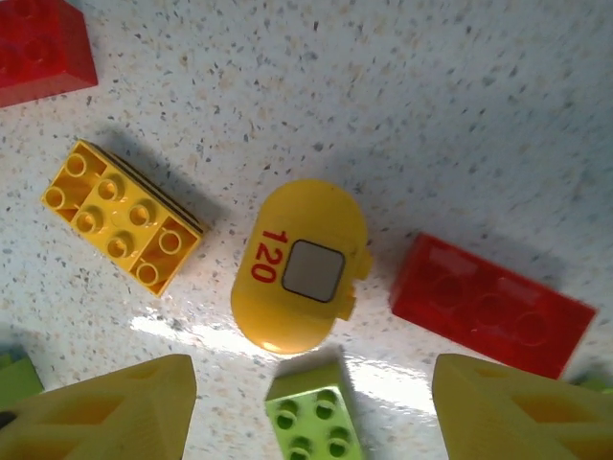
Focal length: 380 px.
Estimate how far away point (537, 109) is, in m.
0.14
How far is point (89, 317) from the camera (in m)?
0.17
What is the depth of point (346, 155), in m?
0.15
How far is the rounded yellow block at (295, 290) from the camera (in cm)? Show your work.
Physical size ≈ 6.3 cm
Edge pixels: (273, 352), (334, 184)
Apparent size = sqrt((334 - 273)^2 + (352 - 184)^2) = 179 px
Depth = focal length * physical size / apparent size = 380 * 6.3 / 179 = 13.4 cm
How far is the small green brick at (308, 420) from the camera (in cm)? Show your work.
Physical size ≈ 3.2 cm
Edge pixels: (275, 430), (353, 409)
Apparent size = sqrt((353 - 275)^2 + (430 - 409)^2) = 81 px
Depth = focal length * physical size / apparent size = 380 * 3.2 / 81 = 15.0 cm
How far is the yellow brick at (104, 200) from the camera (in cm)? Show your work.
Physical size ≈ 5.9 cm
Edge pixels: (62, 166), (182, 262)
Apparent size = sqrt((182 - 62)^2 + (262 - 166)^2) = 154 px
Depth = focal length * physical size / apparent size = 380 * 5.9 / 154 = 14.6 cm
